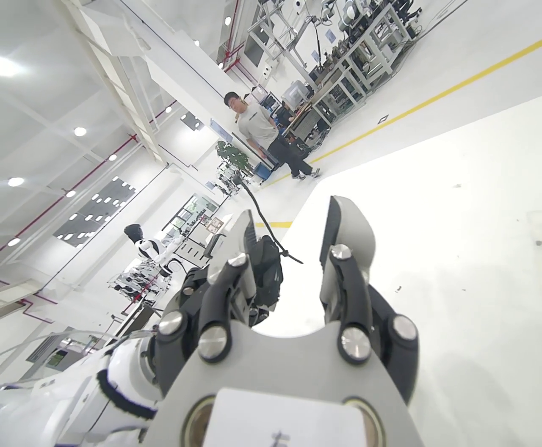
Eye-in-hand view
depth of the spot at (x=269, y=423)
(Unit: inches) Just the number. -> 1.8
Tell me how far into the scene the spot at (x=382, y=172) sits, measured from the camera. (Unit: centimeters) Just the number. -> 51.4
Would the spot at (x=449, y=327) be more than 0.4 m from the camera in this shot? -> No.
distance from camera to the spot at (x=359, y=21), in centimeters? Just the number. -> 311.1
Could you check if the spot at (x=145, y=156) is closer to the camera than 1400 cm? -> Yes.
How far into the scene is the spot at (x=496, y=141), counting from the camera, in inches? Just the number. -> 12.7
